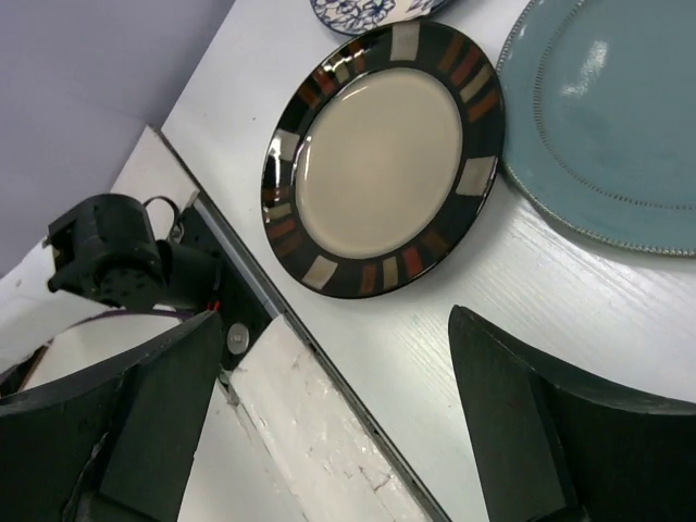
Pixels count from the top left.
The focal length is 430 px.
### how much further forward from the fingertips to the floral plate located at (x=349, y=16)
It's 35.7 cm.

